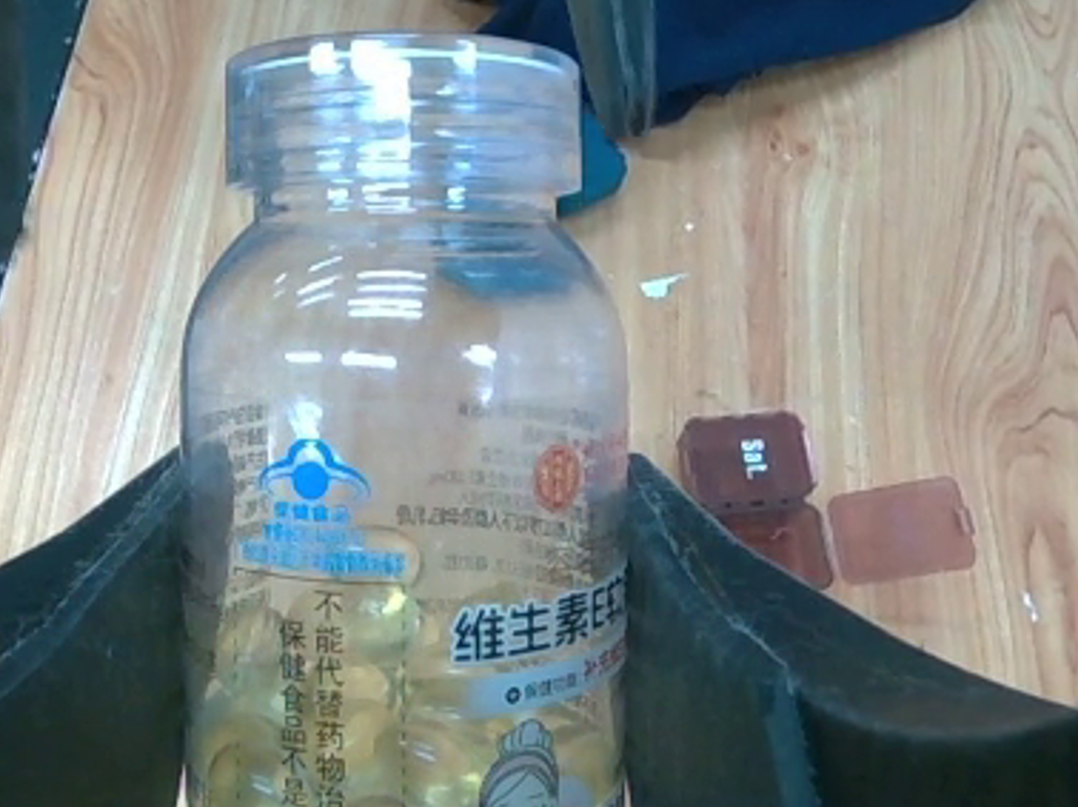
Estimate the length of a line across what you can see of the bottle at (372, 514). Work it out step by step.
Physical span ≈ 4.4 cm
Edge pixels: (189, 514), (620, 514)
Span in the image = 620 - 189 = 431 px
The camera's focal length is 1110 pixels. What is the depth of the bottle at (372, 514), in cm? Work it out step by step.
Distance from the camera = focal length * physical span / span in the image = 1110 * 4.4 / 431 = 11.3 cm
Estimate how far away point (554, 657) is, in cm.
10.8
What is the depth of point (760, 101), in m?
0.43
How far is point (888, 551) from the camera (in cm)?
33.0
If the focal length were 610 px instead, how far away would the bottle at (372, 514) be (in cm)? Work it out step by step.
Distance from the camera = focal length * physical span / span in the image = 610 * 4.4 / 431 = 6.2 cm
